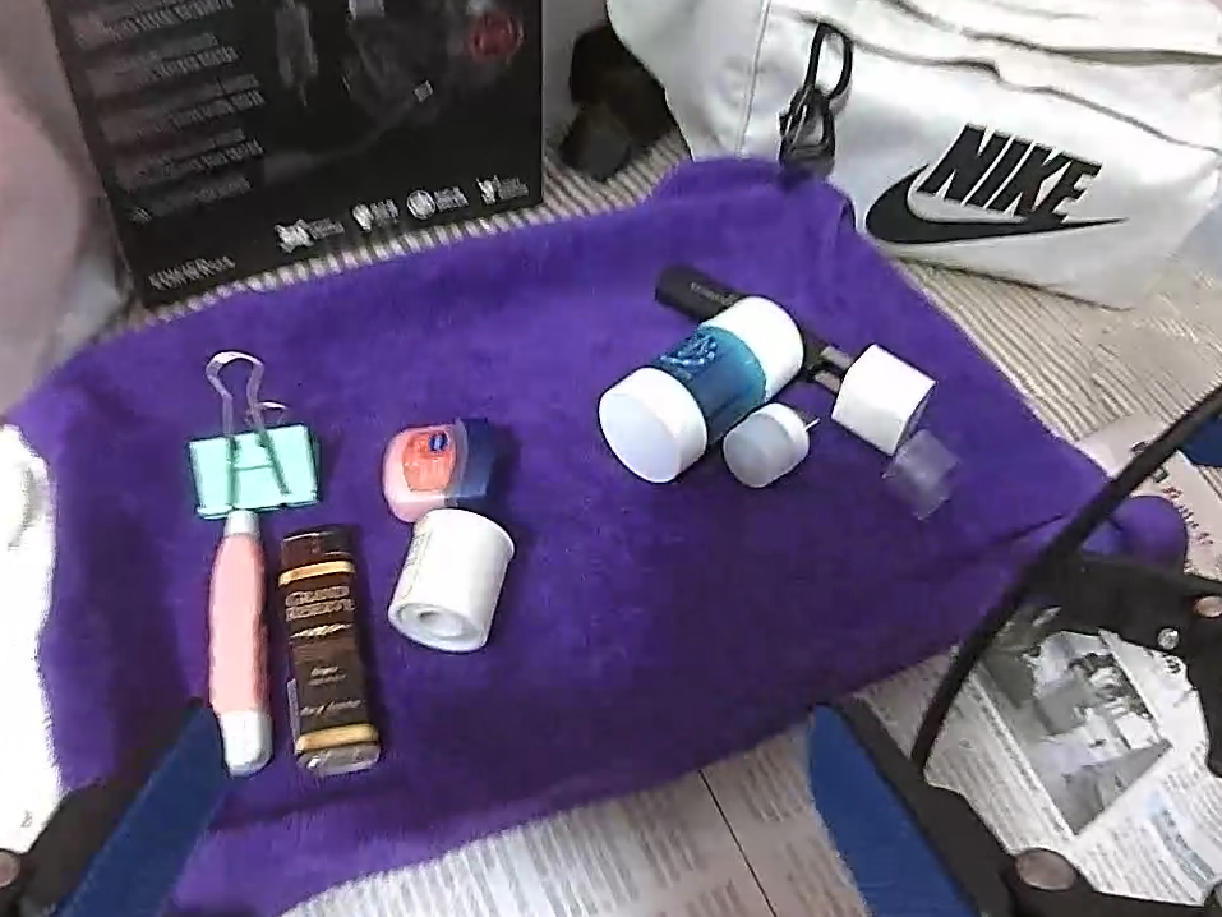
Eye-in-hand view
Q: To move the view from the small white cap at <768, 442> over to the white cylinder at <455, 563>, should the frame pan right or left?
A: Left
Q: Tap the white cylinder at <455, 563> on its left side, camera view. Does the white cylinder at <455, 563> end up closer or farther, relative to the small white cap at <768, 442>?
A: Closer
